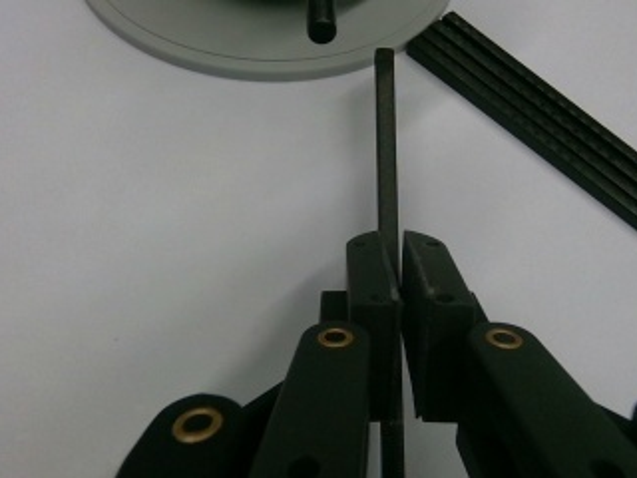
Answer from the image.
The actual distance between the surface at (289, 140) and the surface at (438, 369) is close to 9.3 cm.
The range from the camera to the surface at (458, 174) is 13.8 cm.
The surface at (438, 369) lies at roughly 7.4 cm from the camera.
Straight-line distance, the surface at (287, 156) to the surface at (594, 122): 10.9 cm.
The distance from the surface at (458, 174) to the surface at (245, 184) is 6.8 cm.
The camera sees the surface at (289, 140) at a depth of 14.3 cm.
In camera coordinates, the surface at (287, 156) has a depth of 14.0 cm.
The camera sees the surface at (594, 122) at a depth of 14.5 cm.
